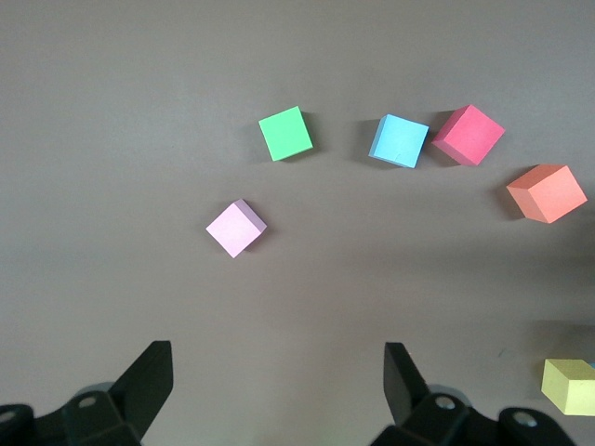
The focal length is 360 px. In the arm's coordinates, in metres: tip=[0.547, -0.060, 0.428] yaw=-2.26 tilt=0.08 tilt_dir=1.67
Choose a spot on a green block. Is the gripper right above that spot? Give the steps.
Green block: pixel (284, 129)
Spot straight below the gripper: (308, 226)
Offset right in the picture ≈ -0.030 m
Offset up in the picture ≈ 0.149 m
Picture right, in the arm's axes = (cos(yaw), sin(yaw)) = (cos(-2.26), sin(-2.26)) = (-0.636, -0.772)
Picture up, in the arm's axes = (-sin(yaw), cos(yaw)) = (0.772, -0.636)
Move = offset right × picture right + offset up × picture up = -0.030 × (-0.636, -0.772) + 0.149 × (0.772, -0.636) = (0.134, -0.072) m
Goal = tip + move = (0.547, -0.060) + (0.134, -0.072) = (0.681, -0.132) m
Length of the move = √(0.134² + (-0.072)²) = 0.152 m
Lined up (within 0.02 m)? 0.152 ≥ 0.02, so no
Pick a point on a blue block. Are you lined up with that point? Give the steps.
Blue block: pixel (400, 137)
Spot straight below the gripper: (308, 226)
Offset right in the picture ≈ 0.133 m
Offset up in the picture ≈ 0.134 m
Picture right, in the arm's axes = (cos(yaw), sin(yaw)) = (cos(-2.26), sin(-2.26)) = (-0.636, -0.772)
Picture up, in the arm's axes = (-sin(yaw), cos(yaw)) = (0.772, -0.636)
Move = offset right × picture right + offset up × picture up = 0.133 × (-0.636, -0.772) + 0.134 × (0.772, -0.636) = (0.019, -0.188) m
Goal = tip + move = (0.547, -0.060) + (0.019, -0.188) = (0.566, -0.248) m
Length of the move = √(0.019² + (-0.188)²) = 0.189 m
Lined up (within 0.02 m)? 0.189 ≥ 0.02, so no
